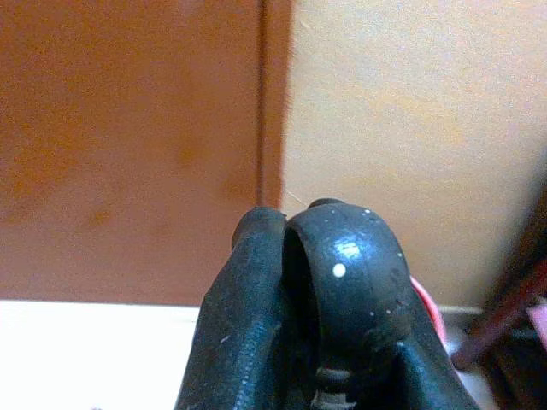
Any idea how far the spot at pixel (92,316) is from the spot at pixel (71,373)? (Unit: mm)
Approximately 137 mm
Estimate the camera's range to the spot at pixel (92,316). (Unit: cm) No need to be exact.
Approximately 87 cm
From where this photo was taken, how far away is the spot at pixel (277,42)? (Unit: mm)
Approximately 429 mm
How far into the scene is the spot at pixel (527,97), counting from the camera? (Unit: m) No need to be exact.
Approximately 0.47 m
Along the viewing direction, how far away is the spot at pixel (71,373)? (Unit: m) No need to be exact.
Approximately 0.77 m
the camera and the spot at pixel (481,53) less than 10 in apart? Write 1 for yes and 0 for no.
0
